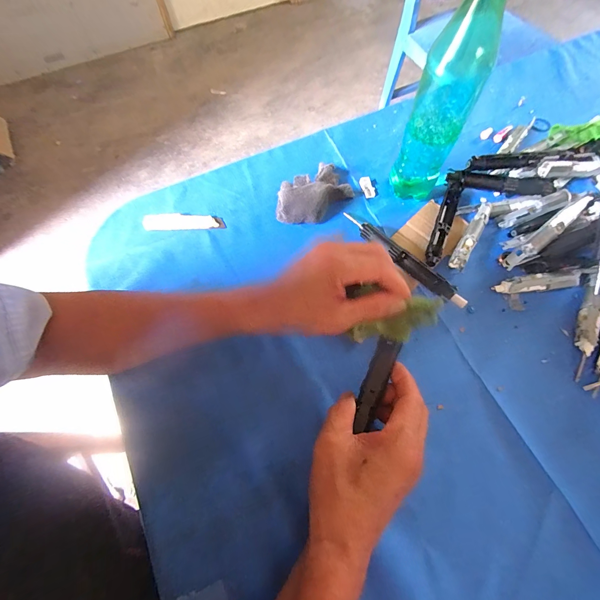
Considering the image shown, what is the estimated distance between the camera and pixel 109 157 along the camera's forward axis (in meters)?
1.40

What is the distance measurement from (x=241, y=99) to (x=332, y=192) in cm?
143.0

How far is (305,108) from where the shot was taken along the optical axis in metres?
1.50

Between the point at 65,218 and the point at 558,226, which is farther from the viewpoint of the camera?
the point at 65,218

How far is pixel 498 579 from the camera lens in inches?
10.12

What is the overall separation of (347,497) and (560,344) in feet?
0.97

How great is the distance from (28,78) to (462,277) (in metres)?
2.39

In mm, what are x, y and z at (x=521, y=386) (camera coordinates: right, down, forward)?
(231, 91, 319)

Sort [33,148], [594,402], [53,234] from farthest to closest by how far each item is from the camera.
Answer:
[33,148]
[53,234]
[594,402]

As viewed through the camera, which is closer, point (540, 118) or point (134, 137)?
point (540, 118)

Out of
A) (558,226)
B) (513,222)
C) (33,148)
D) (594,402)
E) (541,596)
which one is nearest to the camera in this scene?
(541,596)

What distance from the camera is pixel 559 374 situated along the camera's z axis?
1.064 ft

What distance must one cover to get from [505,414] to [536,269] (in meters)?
0.18

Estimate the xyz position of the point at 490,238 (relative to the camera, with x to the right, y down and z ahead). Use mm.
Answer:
(250, -81, 403)

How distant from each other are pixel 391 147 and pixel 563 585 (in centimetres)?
52.3

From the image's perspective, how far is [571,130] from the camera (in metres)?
0.45

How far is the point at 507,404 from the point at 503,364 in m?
0.04

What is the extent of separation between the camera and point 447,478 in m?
0.29

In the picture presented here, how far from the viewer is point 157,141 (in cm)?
140.9

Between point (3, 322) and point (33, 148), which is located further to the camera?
point (33, 148)

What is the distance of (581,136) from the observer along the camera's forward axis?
446mm

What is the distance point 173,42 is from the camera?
1.75m

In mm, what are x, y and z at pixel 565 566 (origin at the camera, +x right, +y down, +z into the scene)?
(224, 224, 258)
